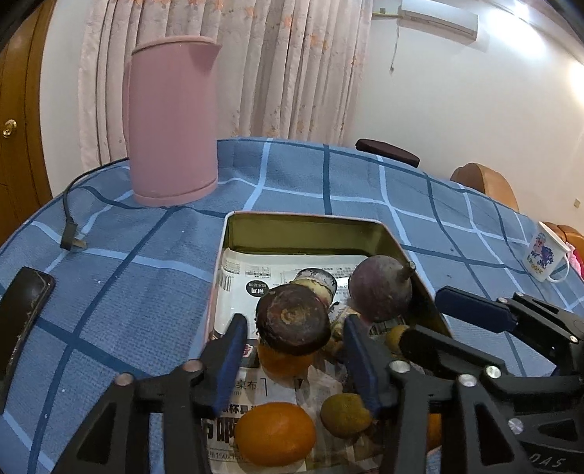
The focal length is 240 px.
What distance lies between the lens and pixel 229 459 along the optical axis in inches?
3.18

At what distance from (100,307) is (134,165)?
203 mm

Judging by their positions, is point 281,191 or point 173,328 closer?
point 173,328

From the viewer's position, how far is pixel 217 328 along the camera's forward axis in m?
0.145

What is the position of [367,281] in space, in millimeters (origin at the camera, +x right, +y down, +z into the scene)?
(54, 31, 163)

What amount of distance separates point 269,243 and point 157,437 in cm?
18.4

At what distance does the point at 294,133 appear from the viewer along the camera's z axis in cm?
161.2

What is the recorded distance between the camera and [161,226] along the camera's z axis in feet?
0.813

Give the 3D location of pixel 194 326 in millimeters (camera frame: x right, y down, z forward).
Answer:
(-70, 62, 152)

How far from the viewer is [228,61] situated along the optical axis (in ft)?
2.968

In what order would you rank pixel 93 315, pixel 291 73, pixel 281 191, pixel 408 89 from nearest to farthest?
1. pixel 93 315
2. pixel 281 191
3. pixel 291 73
4. pixel 408 89

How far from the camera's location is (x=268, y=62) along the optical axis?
3.563 ft

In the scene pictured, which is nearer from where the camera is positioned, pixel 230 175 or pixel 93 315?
pixel 93 315

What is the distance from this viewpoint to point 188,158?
27.9cm

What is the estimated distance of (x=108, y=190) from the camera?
0.942 feet

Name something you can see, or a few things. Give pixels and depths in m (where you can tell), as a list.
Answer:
- bright orange tangerine [275, 434]: 0.078 m
- white printed mug [545, 256]
- pink outer wall [307, 231]: 0.223 m
- dark brown round mangosteen [292, 325]: 0.101 m
- small olive-green round fruit [345, 415]: 0.096 m
- tall pink electric kettle [172, 120]: 0.239 m

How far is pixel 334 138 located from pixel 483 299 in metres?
2.312

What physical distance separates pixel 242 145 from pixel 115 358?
370mm
